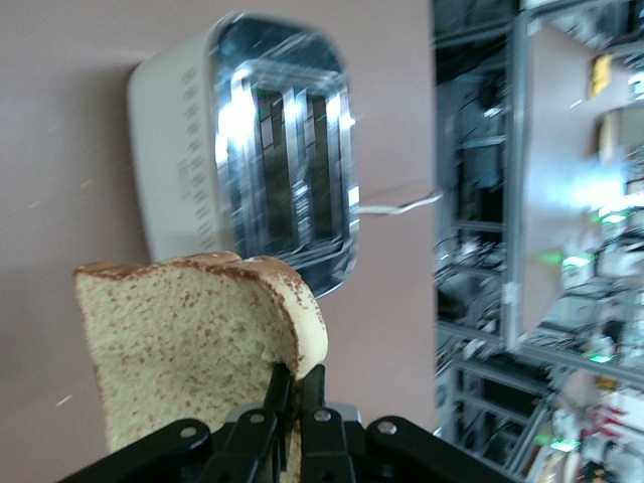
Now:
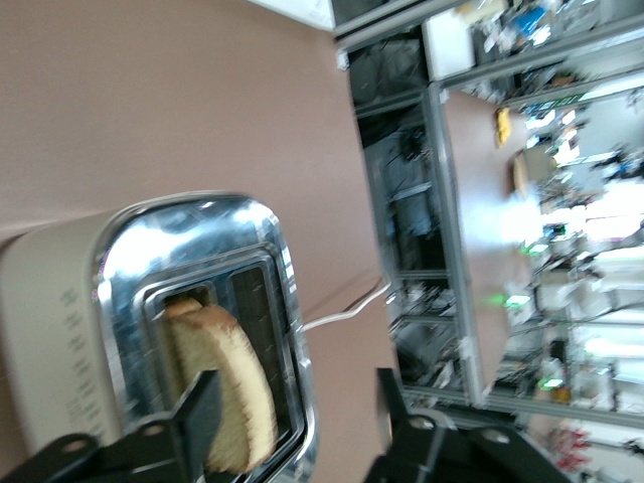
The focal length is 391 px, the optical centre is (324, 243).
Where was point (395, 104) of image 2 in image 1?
[479, 34]
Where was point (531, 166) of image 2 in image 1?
[625, 128]
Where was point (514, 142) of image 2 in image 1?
[610, 96]
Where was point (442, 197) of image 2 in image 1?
[511, 138]
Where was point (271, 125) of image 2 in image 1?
[349, 18]
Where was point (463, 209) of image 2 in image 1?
[532, 156]
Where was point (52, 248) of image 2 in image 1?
[178, 46]
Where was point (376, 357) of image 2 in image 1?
[416, 262]
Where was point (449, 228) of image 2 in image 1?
[513, 174]
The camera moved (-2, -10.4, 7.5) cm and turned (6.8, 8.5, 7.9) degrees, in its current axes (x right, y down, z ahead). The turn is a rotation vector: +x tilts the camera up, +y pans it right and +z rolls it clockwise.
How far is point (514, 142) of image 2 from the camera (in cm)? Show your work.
In image 1: (610, 96)
Lens distortion: small
Corrected for the turn = (610, 96) rotated by (-6.8, -8.5, -7.9) degrees = (504, 128)
Disparity in y = 128 - 142 = -14 px
Pixels from centre = 128 - 243 = -115 px
Depth = (focal length * move down - pixels from centre * move ahead) / disparity = (391 * (-10.4) - (-115) * 7.5) / (-14) = (-4066.4 - (-862.5)) / (-14) = -3203.9 / (-14) = 228.8 cm
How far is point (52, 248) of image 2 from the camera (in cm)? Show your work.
In image 1: (178, 46)
Lens distortion: small
Corrected for the turn = (178, 46) rotated by (-6.8, -8.5, -7.9) degrees = (93, 115)
Disparity in y = 115 - 248 = -133 px
Pixels from centre = 115 - 243 = -128 px
Depth = (focal length * move down - pixels from centre * move ahead) / disparity = (391 * (-10.4) - (-128) * 7.5) / (-133) = (-4066.4 - (-960)) / (-133) = -3106.4 / (-133) = 23.4 cm
